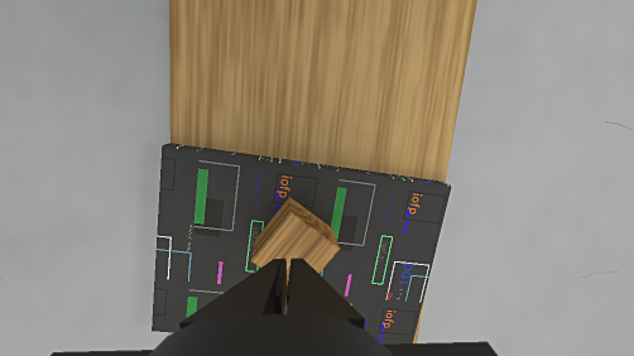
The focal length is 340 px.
Prompt: Does the book @ (250,193) lie farther from the camera than the block @ (296,239)?
(1) No (2) Yes
Response: (2)

Prompt: Which is closest to the camera between the point at (163,234) and the point at (445,312)?
(1) the point at (445,312) (2) the point at (163,234)
Response: (2)

Prompt: Depth to the point at (157,284), please.
(1) 0.576 meters (2) 0.243 meters (3) 0.374 meters (4) 0.158 meters
Response: (2)

Prompt: I'd like the distance from the camera to the point at (365,42).
(1) 0.518 meters (2) 1.119 meters (3) 0.111 meters (4) 0.240 meters
Response: (4)

Prompt: Distance of the point at (73,158) from the lens?
(1) 0.111 meters (2) 0.239 meters
Response: (2)

Prompt: For this image, is the point at (153,162) less than 0.13 meters away from the camera?
(1) No (2) Yes
Response: (1)

Prompt: Could you estimate how far the point at (249,61) is from the camera?
(1) 0.113 meters (2) 0.026 meters (3) 0.054 meters (4) 0.235 meters
Response: (4)

